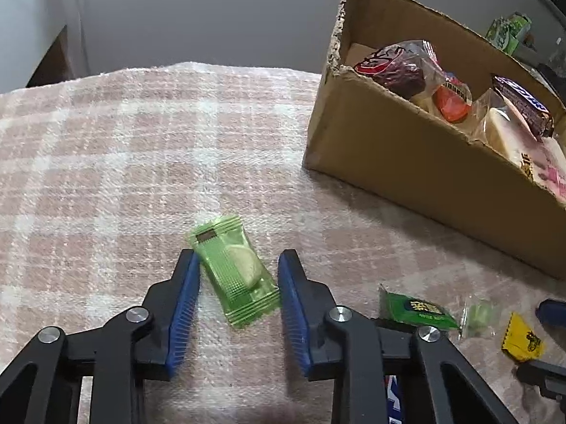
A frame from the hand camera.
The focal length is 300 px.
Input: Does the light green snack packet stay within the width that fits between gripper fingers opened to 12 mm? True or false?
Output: False.
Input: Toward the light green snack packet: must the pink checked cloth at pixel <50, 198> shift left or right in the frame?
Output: Right.
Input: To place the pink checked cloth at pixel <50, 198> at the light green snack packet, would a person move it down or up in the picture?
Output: Down.
